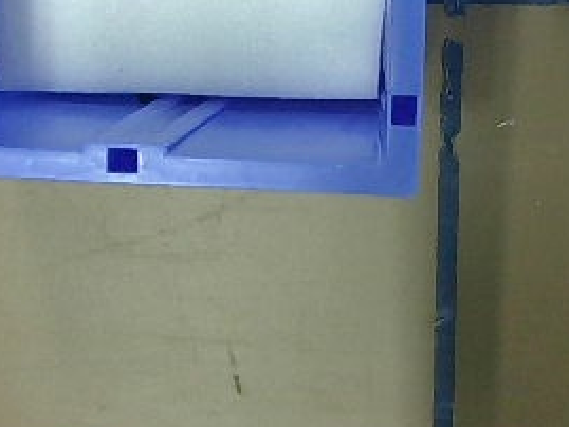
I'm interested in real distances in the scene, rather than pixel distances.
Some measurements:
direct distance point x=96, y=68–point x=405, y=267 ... 6.8 inches
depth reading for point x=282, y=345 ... 19.2 inches
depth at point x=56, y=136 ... 14.6 inches
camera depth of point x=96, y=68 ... 17.1 inches
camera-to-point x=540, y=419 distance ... 18.9 inches
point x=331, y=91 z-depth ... 16.9 inches
